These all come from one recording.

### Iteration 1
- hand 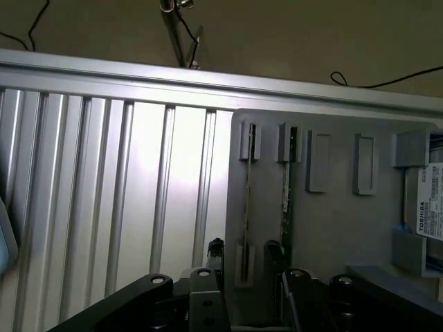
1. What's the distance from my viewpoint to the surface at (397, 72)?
113.3 centimetres.
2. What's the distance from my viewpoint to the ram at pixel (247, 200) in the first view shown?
24.8 centimetres.

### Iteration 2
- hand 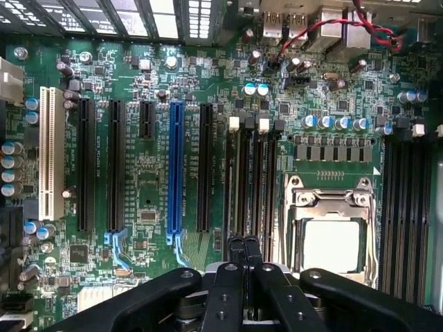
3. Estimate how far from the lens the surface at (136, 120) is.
19.3 centimetres.
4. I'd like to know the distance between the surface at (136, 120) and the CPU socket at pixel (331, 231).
16.3 centimetres.
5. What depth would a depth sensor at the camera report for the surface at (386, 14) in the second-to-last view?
114.6 centimetres.
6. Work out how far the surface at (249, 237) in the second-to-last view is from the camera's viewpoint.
24.9 centimetres.
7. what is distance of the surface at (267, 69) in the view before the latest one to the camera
110.7 centimetres.
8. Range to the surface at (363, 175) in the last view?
21.0 centimetres.
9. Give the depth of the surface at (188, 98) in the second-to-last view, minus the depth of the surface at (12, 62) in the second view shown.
8.1 centimetres.
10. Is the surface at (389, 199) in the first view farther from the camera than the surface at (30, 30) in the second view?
Yes.
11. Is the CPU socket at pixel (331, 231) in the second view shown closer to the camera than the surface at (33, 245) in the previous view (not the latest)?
Yes.
